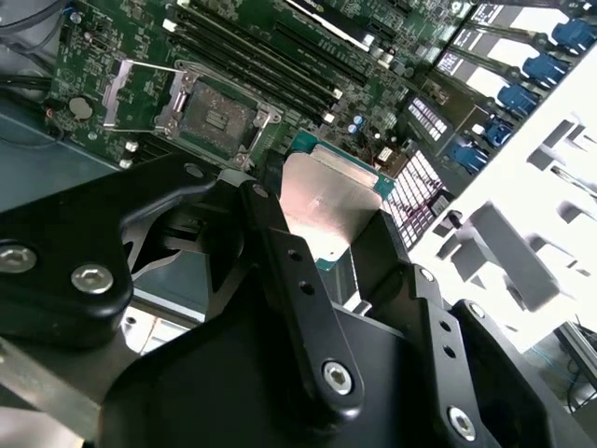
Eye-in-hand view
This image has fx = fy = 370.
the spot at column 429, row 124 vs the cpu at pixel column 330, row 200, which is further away The spot at column 429, row 124.
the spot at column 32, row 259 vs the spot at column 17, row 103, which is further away The spot at column 17, row 103.
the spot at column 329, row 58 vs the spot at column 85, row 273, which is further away The spot at column 329, row 58.
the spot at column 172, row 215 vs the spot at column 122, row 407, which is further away The spot at column 172, row 215.
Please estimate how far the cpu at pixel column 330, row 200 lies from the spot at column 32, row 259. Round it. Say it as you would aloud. Ten centimetres.
